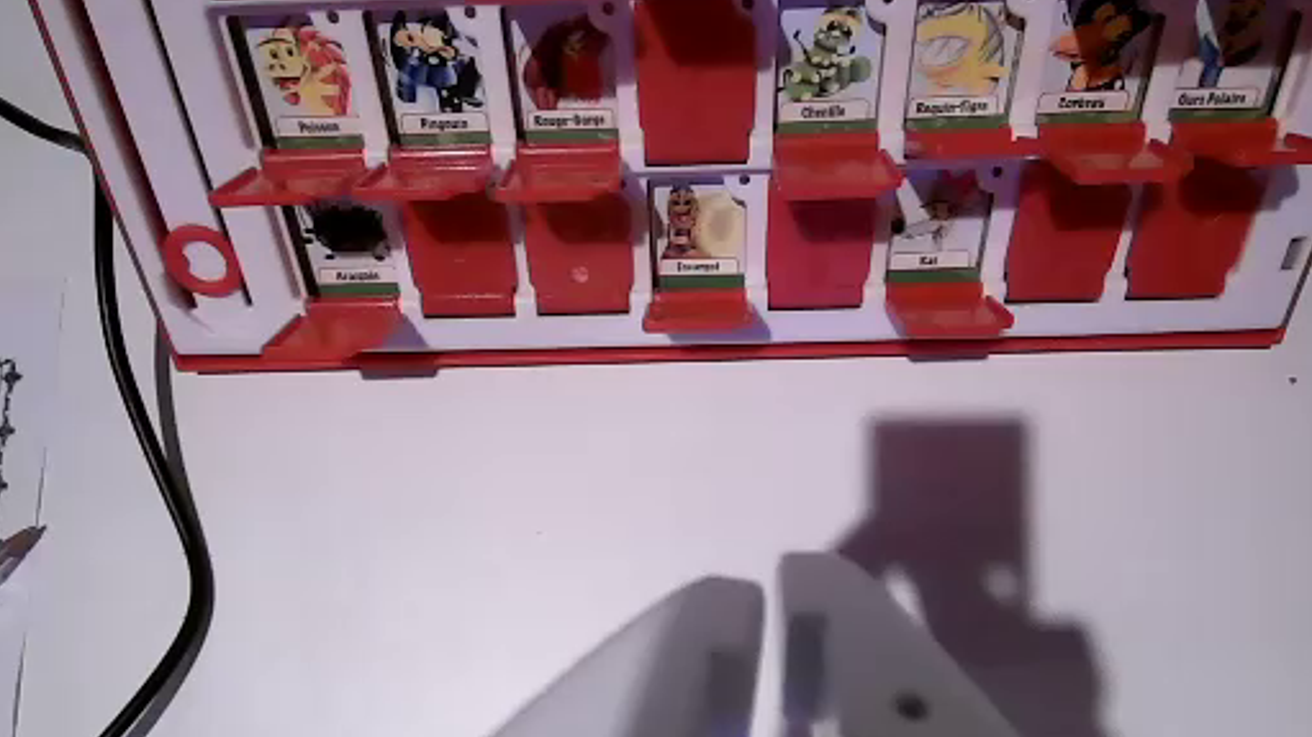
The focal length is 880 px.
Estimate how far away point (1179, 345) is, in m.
0.247
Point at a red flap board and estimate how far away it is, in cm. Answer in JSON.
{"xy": [697, 37], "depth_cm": 20.2}
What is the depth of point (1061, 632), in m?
0.234
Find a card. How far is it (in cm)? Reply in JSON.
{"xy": [1100, 57], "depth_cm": 20.7}
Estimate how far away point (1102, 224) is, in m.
0.226
